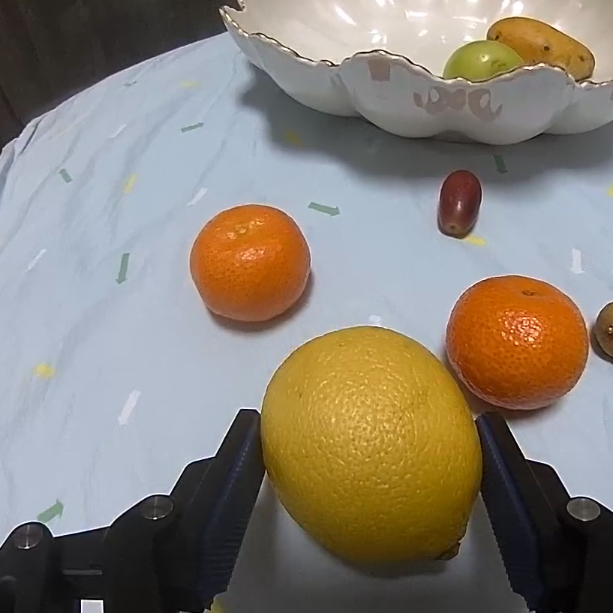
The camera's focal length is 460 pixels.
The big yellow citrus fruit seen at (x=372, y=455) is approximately 4.9 cm in width.
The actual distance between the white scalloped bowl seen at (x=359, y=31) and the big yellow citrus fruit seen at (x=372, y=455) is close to 32.7 cm.
